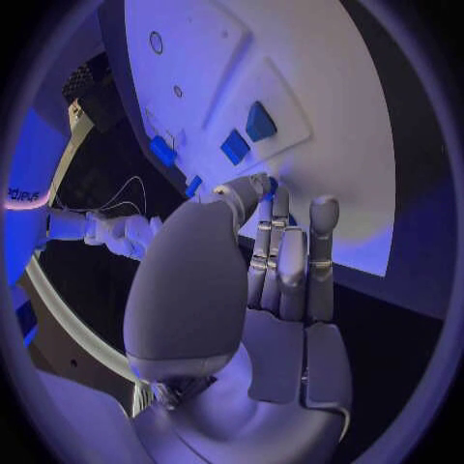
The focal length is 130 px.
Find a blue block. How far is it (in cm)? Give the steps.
Position in the image: (236, 149)
Edges: (227, 138), (243, 157)
Span in pixels = sqrt((243 - 227)^2 + (157 - 138)^2) = 25 px
Actual span: about 2.1 cm
Distance from the camera = focal length * actual span / span in pixels = 130 * 2.1 / 25 = 10.9 cm
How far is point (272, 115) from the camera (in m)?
0.077
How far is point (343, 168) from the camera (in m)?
0.074
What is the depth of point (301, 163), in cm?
10.0
